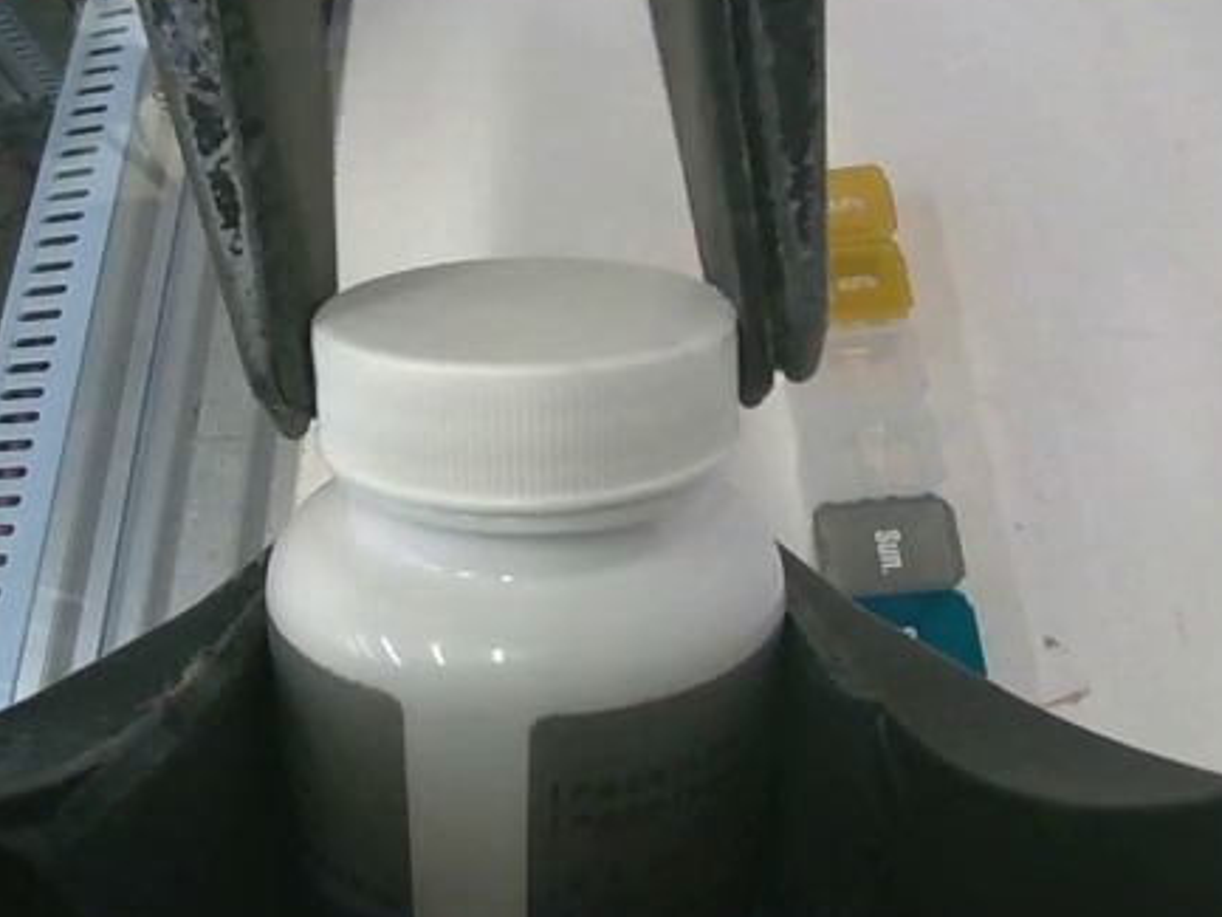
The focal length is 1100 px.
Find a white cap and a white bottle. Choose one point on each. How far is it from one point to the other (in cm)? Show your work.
White cap: at (495, 382), depth ≈ 8.9 cm
White bottle: at (526, 593), depth ≈ 9.4 cm
Gap across the image ≈ 1.8 cm
Depth gap = 9.4 - 8.9 = 0.5 cm
Total distance = √(gap across the image² + depth gap²) = √(1.8² + 0.5²) = 1.9 cm
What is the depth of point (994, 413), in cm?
34.5
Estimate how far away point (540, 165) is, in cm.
41.3
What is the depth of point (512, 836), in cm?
9.8
